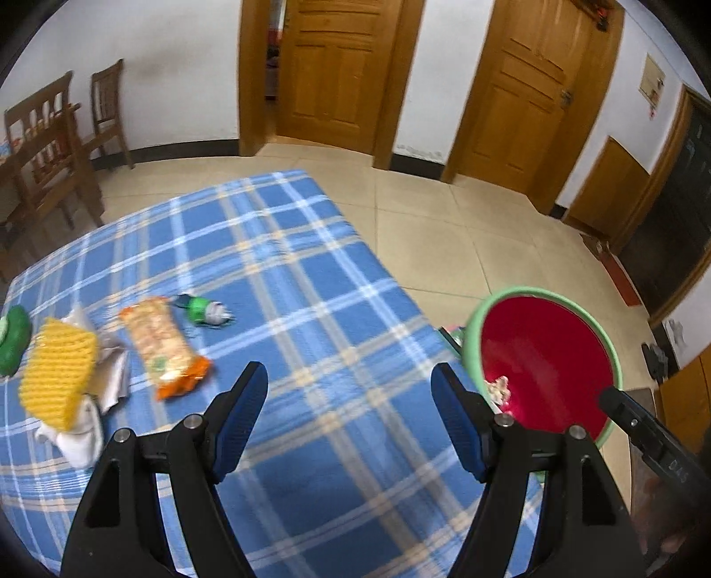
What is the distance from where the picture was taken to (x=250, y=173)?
4.584ft

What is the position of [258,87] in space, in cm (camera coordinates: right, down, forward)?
(-58.1, -128.2, 126.9)

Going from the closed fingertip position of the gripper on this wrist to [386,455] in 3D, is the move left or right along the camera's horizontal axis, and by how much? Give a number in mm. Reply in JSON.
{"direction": "right", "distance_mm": 23}

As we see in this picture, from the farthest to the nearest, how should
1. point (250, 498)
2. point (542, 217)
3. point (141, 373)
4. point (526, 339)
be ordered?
1. point (542, 217)
2. point (526, 339)
3. point (141, 373)
4. point (250, 498)

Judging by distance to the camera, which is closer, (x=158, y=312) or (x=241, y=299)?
(x=158, y=312)

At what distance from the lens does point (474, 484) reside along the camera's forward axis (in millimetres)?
143

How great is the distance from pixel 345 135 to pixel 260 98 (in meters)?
0.64

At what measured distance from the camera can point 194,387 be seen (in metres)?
0.17

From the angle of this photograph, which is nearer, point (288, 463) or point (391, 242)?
point (288, 463)

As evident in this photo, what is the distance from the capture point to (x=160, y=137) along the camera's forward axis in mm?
1344

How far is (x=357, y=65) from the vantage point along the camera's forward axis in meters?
1.26

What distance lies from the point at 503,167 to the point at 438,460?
215.3cm

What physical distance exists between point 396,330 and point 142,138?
7.386ft

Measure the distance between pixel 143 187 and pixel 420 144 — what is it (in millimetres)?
1762

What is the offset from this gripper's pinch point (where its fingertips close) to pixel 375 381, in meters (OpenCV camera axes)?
(0.017, 0.028, 0.059)

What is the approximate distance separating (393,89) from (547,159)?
1.32m

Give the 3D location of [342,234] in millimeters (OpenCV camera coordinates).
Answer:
(-11, -63, 286)

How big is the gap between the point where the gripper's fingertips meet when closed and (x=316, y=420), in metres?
0.07

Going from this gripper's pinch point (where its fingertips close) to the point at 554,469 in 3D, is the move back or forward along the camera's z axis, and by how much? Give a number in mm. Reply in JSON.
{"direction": "back", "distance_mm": 77}

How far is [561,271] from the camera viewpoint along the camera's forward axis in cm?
126.2

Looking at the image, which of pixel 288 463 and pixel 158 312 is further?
pixel 158 312

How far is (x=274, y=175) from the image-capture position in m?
0.36

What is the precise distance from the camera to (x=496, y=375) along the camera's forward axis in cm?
44.0

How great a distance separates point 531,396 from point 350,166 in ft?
5.14

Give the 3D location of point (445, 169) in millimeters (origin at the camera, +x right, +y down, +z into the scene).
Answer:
(598, -799, 1548)

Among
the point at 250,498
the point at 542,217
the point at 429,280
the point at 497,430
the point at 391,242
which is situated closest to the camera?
the point at 497,430

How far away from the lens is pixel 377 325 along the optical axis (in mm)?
220
